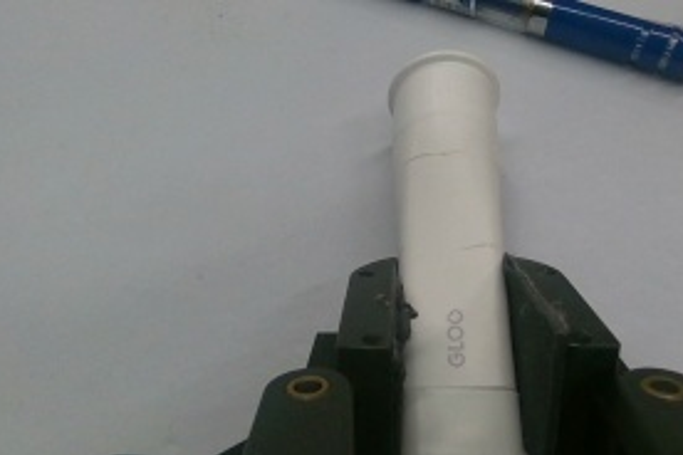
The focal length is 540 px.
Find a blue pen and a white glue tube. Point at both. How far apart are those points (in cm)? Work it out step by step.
Blue pen: pixel (627, 40), depth ≈ 14.6 cm
White glue tube: pixel (463, 446), depth ≈ 7.4 cm
Offset across the image ≈ 10.6 cm
Depth offset = 14.6 - 7.4 = 7.2 cm
Straight-line distance = √(offset across the image² + depth offset²) = √(10.6² + 7.2²) = 12.8 cm
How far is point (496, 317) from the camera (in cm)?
8.3
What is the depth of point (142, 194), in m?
0.14
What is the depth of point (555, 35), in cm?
15.3
